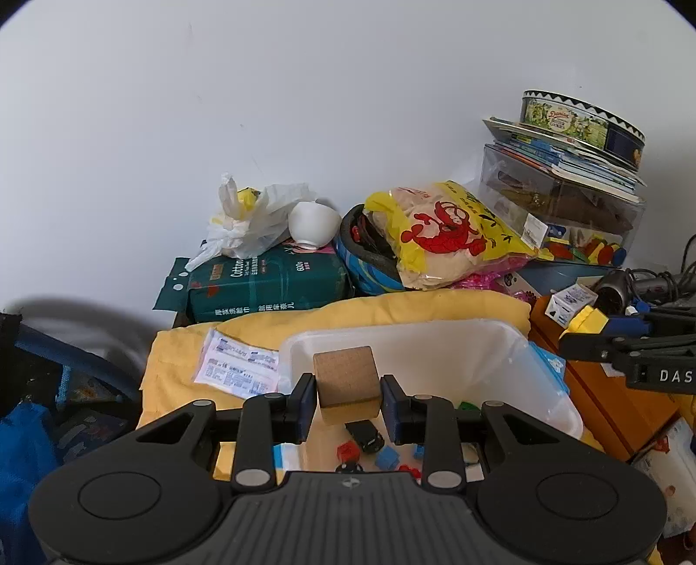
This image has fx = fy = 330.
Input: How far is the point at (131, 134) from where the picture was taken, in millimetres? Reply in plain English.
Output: Seen from the camera, the point at (131, 134) lies at a depth of 459 millimetres.
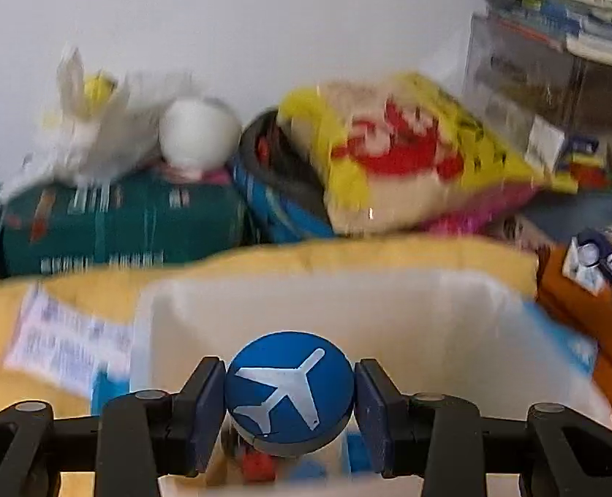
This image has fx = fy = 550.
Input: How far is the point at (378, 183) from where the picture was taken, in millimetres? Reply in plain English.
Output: Seen from the camera, the point at (378, 183) lies at a depth of 523 millimetres.
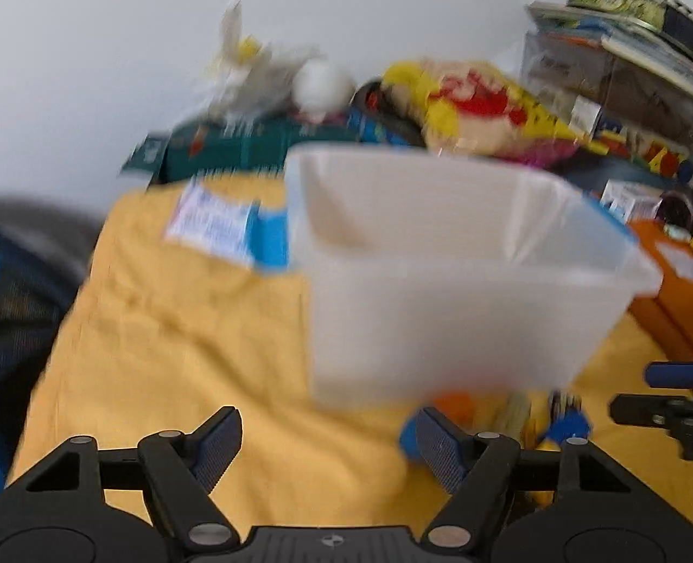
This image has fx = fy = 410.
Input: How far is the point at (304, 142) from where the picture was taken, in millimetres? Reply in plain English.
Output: Seen from the camera, the point at (304, 142) lies at a depth of 520 millimetres.
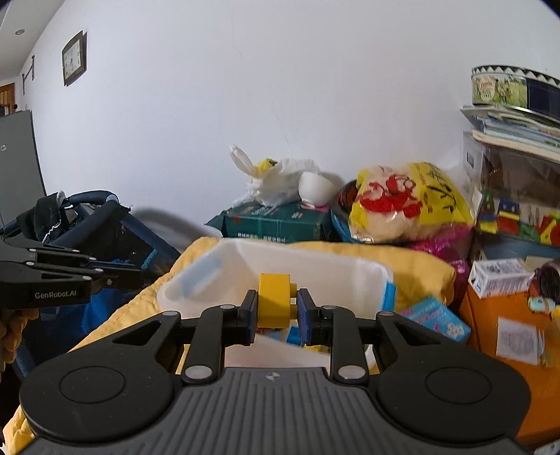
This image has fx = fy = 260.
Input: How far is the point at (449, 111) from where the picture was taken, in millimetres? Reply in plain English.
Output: Seen from the camera, the point at (449, 111) lies at a depth of 504 millimetres.
